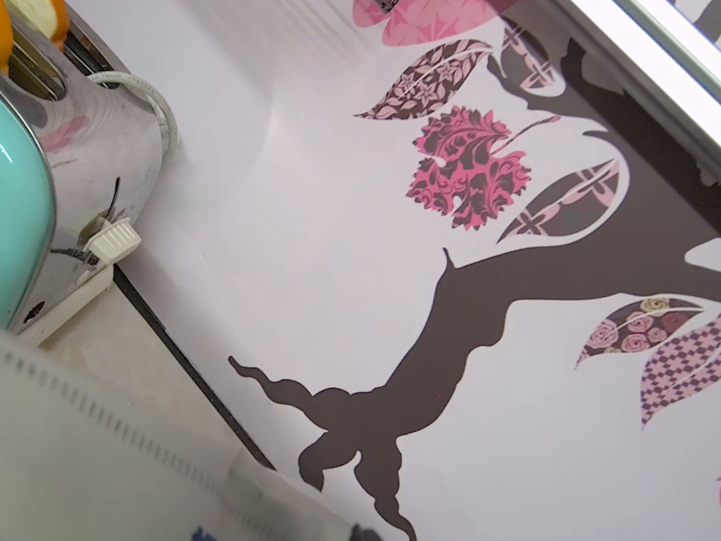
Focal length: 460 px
Q: Which of point (302, 362) or point (356, 63) is the shorter distance from the camera? Return JSON.
A: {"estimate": "point (356, 63)"}
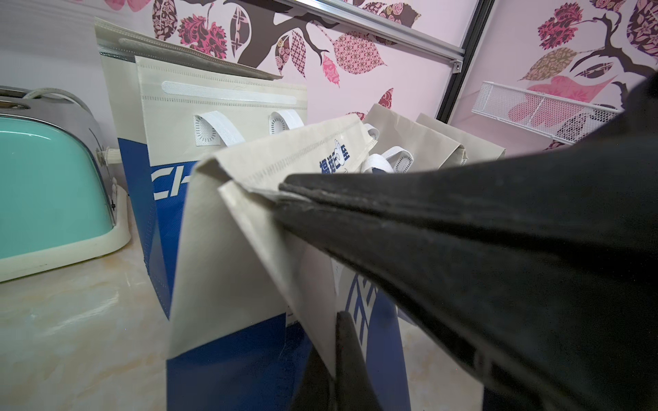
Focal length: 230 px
Q: Which of point (72, 165) or point (242, 209) is the shorter distance from the camera? Return JSON.
A: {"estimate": "point (242, 209)"}
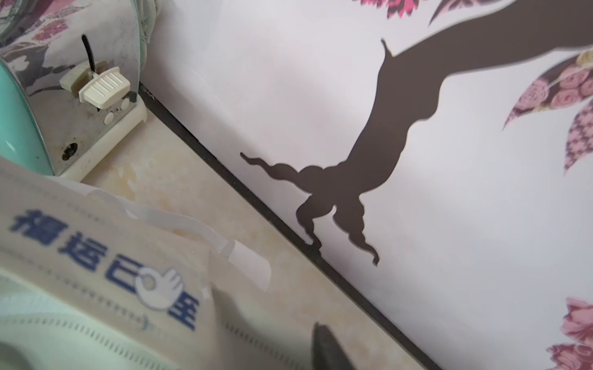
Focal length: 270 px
Q: Which of point (551, 286) or point (426, 279) is the shorter distance from the camera? Return JSON.
A: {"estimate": "point (551, 286)"}
